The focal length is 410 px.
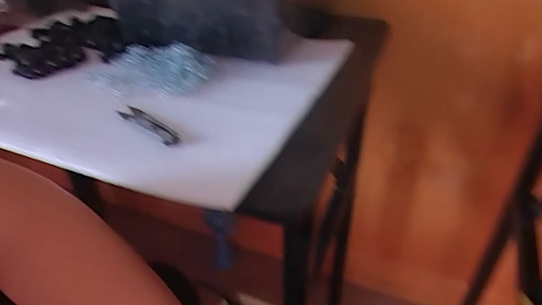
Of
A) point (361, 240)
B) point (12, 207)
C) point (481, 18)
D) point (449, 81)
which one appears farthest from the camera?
point (449, 81)

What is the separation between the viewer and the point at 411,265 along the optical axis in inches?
40.86

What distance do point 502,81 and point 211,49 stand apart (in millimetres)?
918

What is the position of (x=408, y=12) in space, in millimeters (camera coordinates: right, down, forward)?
(302, -308, 911)

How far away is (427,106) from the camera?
1312mm

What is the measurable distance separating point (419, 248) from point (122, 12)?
841 mm

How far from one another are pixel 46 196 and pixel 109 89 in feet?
0.647

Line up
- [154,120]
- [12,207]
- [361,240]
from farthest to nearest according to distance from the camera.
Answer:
[361,240] → [154,120] → [12,207]

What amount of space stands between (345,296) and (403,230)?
0.809 feet

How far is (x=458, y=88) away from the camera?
3.966 ft

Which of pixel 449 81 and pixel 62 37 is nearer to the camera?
pixel 62 37

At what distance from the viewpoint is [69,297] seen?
311 mm

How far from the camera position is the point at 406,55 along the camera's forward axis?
111.9 centimetres

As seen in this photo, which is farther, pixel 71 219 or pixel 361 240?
pixel 361 240

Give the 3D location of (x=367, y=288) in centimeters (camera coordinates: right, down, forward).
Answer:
(25.5, 36.1, 110.1)

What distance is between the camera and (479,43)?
3.393ft

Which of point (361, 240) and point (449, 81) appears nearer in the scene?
point (361, 240)

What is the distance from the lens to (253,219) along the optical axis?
1.184 ft

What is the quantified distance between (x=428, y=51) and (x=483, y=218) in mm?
446

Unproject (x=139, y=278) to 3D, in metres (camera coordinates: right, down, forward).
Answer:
(-0.105, 0.101, 0.330)

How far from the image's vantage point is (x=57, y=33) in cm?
61.8

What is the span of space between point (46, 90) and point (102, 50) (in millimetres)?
106

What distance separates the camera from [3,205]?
0.300 m
